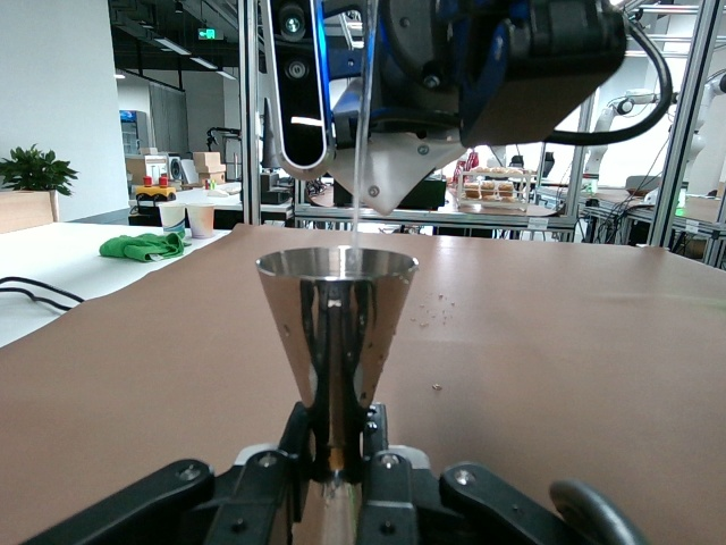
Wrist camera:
Do you have the jigger in sight? Yes
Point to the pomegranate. Not in frame
